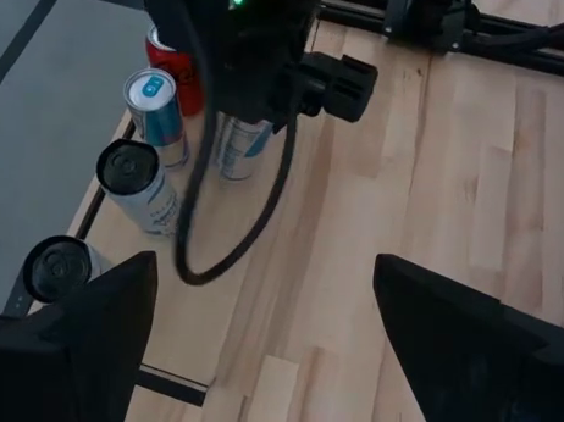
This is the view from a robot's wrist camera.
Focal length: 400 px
Prompt: Does pushing the gripper 20 cm ahead make its fingertips overshoot the shelf board near (228, 207)?
Response: no

Prompt: In the wrist camera image, which vertical direction is the blue can near (153, 105) from the shelf board near (228, 207)? Reply with down or up.
Response: up

Prompt: Please indicate whether the gripper jaws are to the right or left of the blue can near (153, 105) in the image.
Response: right

